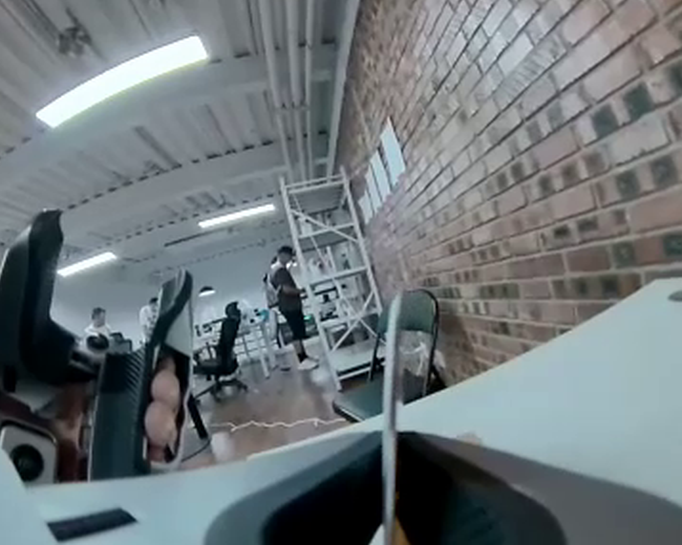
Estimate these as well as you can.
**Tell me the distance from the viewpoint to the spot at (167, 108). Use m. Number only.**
2.134

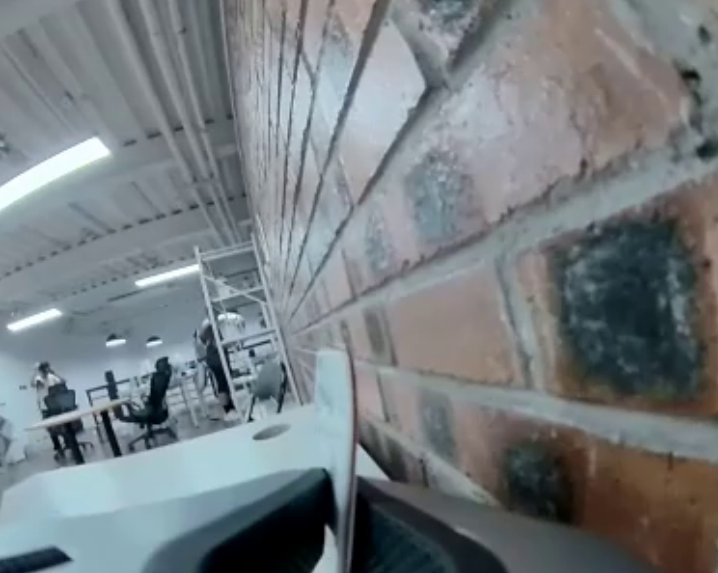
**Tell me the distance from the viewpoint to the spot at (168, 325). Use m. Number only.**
3.921

